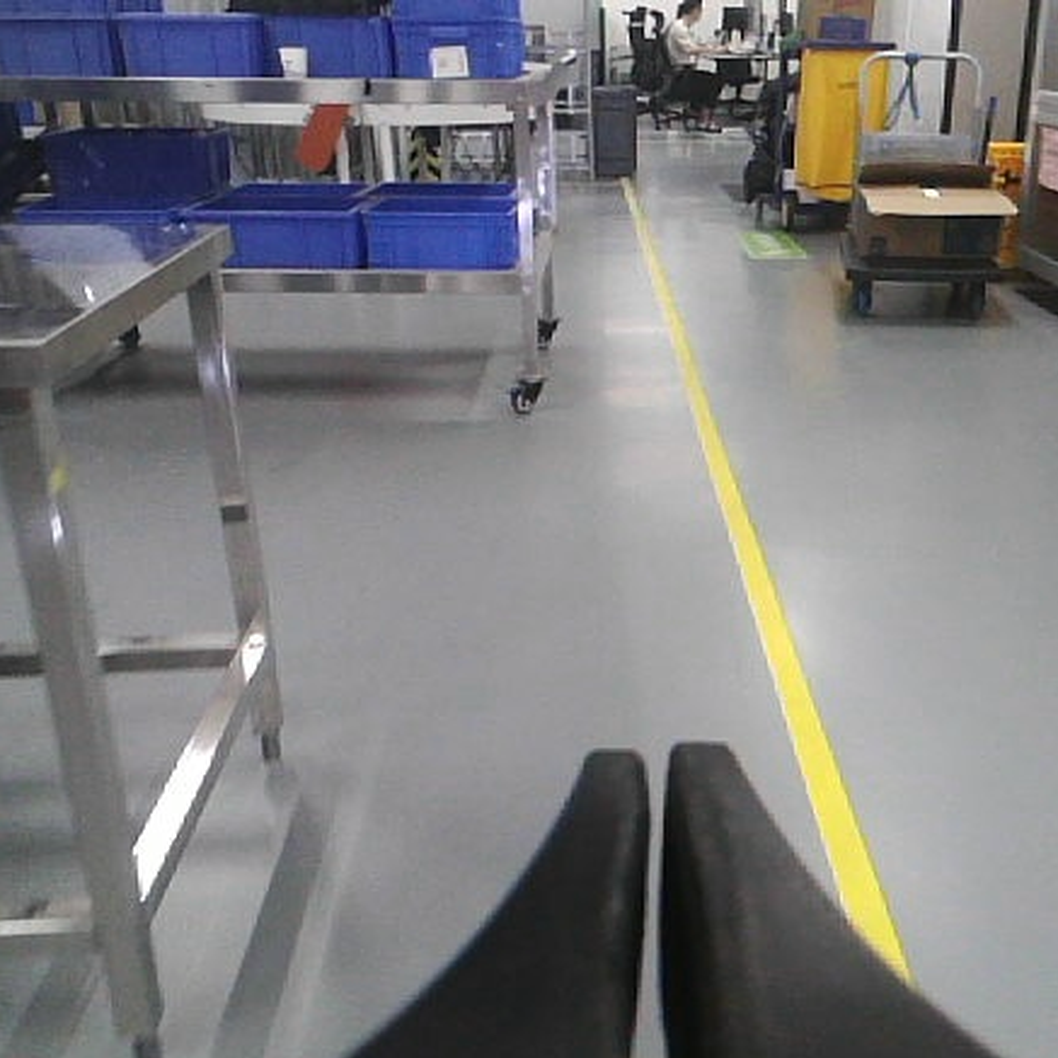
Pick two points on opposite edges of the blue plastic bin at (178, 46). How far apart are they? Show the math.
Actual size ≈ 35.8 cm
Endpoints: (122, 46), (262, 46)
Size in pixels = 262 − 122 = 140 px
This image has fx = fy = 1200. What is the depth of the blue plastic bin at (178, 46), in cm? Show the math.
Depth = focal length × actual size / size in pixels = 1200 × 35.8 / 140 = 306.9 cm
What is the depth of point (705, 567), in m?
2.449
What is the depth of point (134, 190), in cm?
348.0
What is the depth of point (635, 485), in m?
2.873
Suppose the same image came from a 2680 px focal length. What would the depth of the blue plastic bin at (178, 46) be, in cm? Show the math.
Depth = focal length × actual size / size in pixels = 2680 × 35.8 / 140 = 685.3 cm
